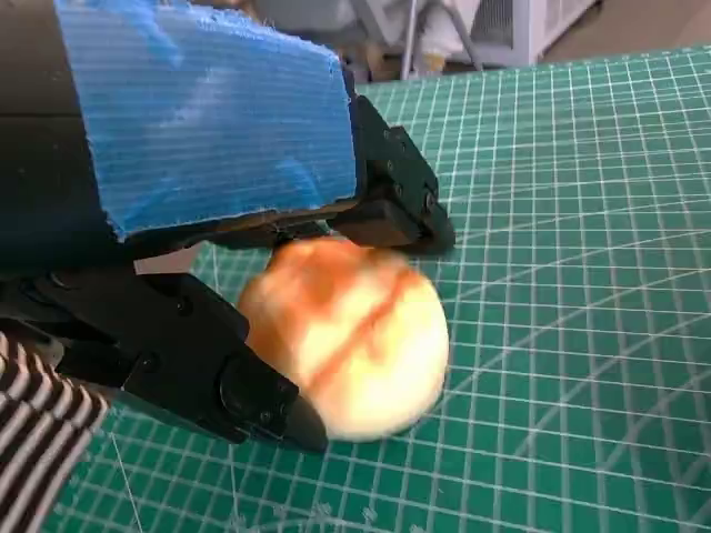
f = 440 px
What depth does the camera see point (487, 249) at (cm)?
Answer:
18.8 centimeters
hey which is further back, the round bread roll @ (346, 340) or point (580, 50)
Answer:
point (580, 50)
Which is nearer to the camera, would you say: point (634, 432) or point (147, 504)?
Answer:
point (634, 432)
